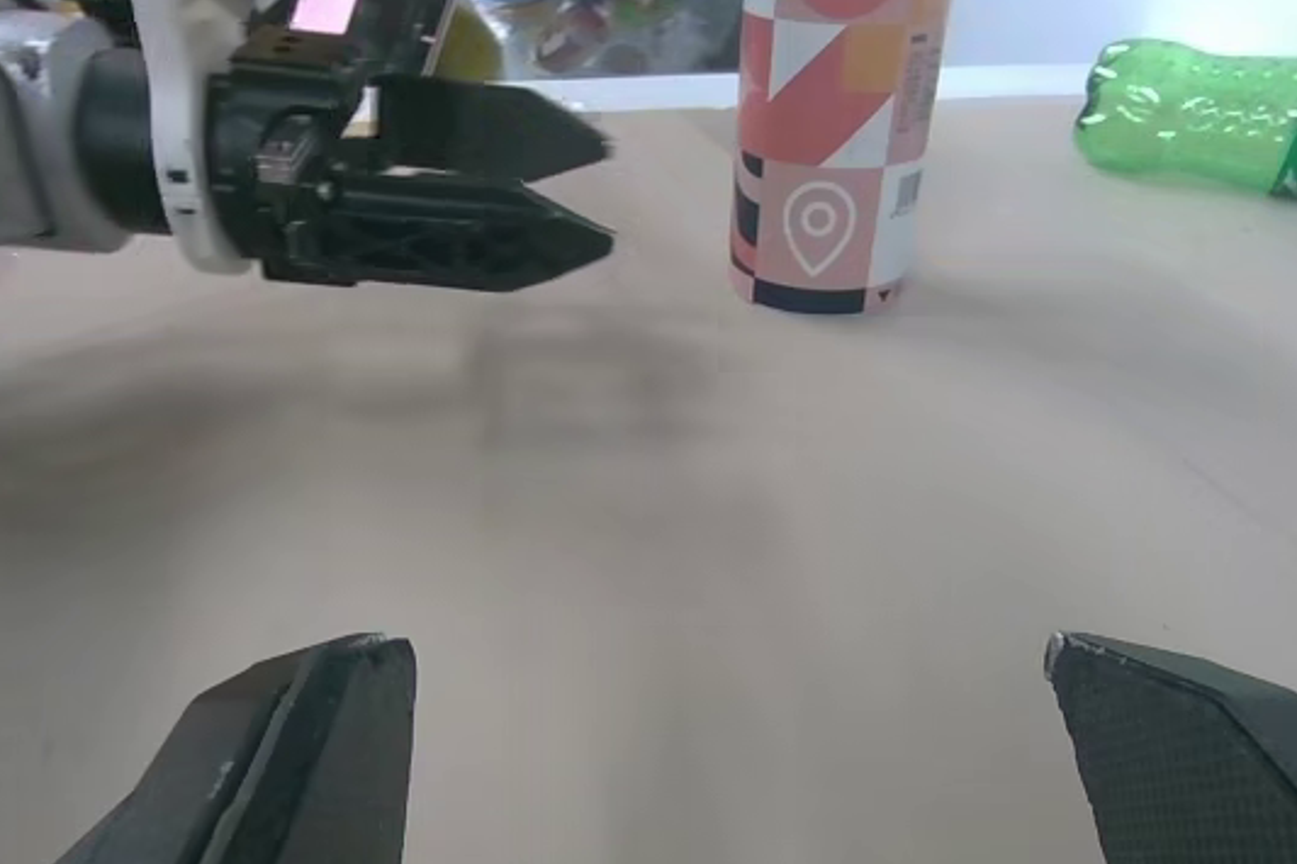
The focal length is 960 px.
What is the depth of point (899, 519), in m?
0.243
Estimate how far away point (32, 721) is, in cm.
18.8
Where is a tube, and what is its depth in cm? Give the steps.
Position in the image: (835, 142)
Edge pixels: (739, 140), (924, 151)
Apparent size = √((924 - 739)² + (151 - 140)²) = 185 px
Actual size ≈ 6.2 cm
Depth = focal length · actual size / apparent size = 960 · 6.2 / 185 = 32.2 cm
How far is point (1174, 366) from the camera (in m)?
0.316
